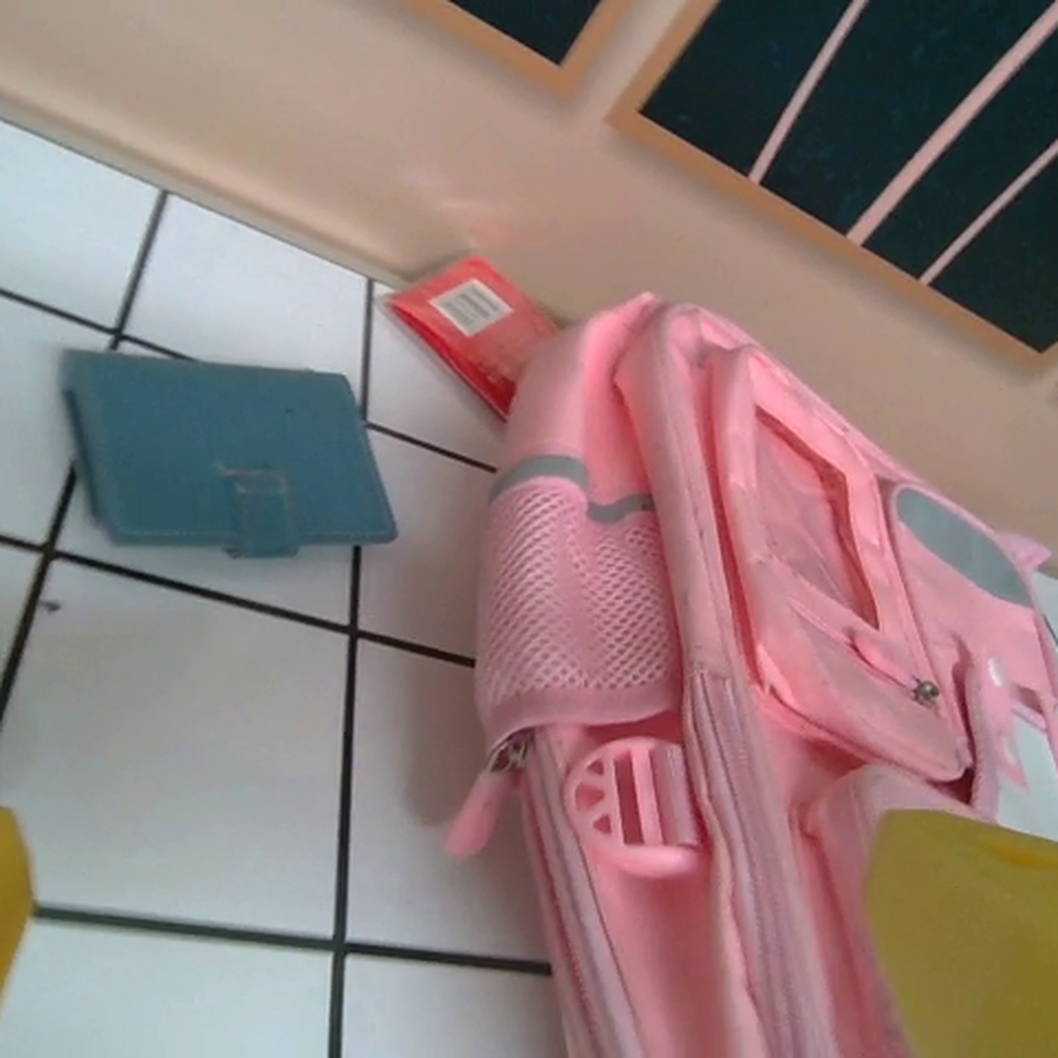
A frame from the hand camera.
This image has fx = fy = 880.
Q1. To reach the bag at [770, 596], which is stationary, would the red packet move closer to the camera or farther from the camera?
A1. closer

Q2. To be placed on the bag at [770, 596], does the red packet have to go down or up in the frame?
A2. down

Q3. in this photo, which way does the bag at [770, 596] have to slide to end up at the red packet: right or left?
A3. left

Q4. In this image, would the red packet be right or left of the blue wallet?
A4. right

